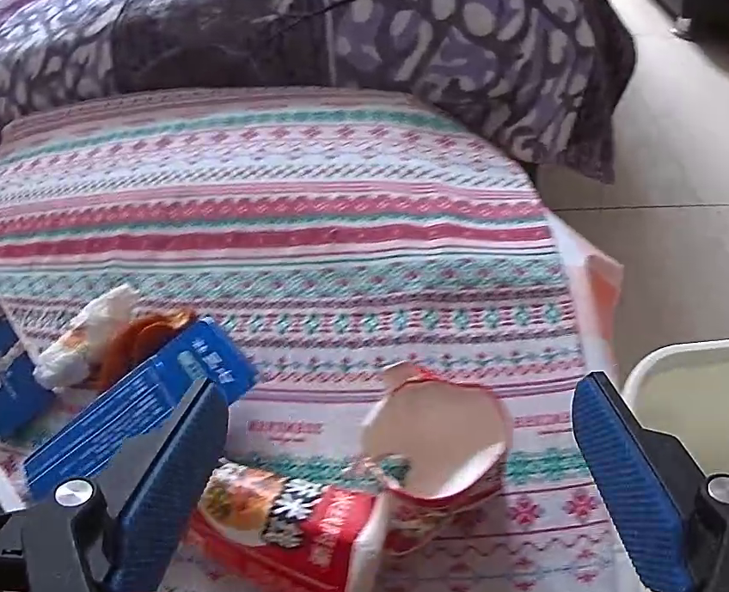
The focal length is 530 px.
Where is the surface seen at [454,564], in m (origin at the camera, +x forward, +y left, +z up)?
(0.229, -0.041, -0.130)

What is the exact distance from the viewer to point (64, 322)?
352mm

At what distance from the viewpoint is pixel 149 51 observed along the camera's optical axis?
0.523 metres

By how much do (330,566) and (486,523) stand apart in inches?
3.37

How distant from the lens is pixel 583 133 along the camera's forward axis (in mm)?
530

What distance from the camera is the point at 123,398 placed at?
266 millimetres

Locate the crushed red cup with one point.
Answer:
(445, 452)

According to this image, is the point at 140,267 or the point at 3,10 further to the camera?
the point at 3,10

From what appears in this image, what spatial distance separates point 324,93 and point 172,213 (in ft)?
0.670

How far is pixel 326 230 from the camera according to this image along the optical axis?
0.366 meters

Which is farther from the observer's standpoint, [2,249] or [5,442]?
[2,249]

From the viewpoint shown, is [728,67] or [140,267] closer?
[140,267]

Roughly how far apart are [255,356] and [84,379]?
4.78 inches

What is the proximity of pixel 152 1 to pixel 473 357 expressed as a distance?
54.5cm

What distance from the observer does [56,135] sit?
51.6cm

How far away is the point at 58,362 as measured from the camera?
0.296 metres

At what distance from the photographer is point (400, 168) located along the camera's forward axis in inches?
15.93

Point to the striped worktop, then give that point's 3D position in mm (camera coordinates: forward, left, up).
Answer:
(273, 212), at (381, 67, 60)

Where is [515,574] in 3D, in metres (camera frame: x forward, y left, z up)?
(0.222, -0.069, -0.135)
